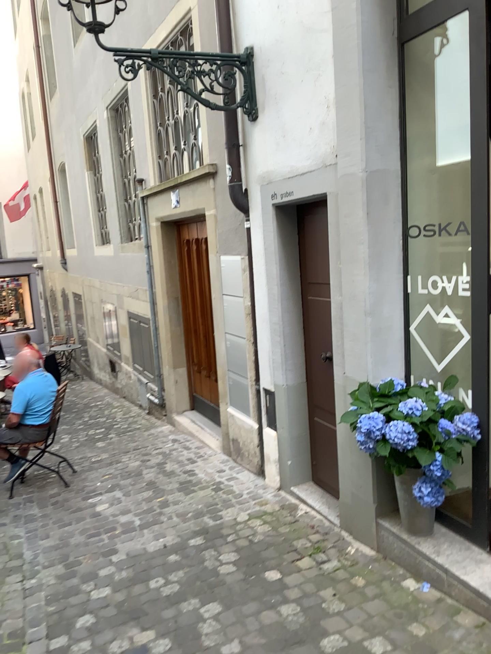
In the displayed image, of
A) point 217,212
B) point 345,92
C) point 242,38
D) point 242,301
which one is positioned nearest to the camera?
point 345,92

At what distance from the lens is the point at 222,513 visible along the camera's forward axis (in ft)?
11.9

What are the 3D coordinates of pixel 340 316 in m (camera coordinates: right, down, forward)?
(0.50, -0.04, 2.88)

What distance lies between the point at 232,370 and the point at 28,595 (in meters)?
2.11

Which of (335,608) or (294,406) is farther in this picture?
(294,406)

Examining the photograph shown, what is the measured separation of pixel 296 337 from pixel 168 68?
6.08 feet

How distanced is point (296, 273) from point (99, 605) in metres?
2.19

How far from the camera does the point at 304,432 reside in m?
3.70

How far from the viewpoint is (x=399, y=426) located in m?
2.42

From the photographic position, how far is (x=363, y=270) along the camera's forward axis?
2.67 m

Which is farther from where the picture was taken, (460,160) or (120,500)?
(120,500)

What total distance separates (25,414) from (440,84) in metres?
3.88

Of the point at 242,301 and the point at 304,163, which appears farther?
the point at 242,301

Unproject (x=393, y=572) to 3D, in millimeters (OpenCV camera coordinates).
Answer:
(715, 1200, 2637)

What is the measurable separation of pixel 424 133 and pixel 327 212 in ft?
2.05

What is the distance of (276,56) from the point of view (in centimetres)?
317

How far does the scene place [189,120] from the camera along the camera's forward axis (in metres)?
4.65

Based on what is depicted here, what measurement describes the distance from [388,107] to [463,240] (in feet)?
2.72

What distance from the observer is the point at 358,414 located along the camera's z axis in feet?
8.37

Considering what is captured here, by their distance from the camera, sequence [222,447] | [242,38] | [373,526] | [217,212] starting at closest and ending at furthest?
[373,526], [242,38], [217,212], [222,447]

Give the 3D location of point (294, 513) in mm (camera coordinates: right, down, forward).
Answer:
(305, 1207, 3480)

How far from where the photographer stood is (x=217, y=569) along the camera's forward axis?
2.91m

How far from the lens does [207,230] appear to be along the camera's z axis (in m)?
4.62
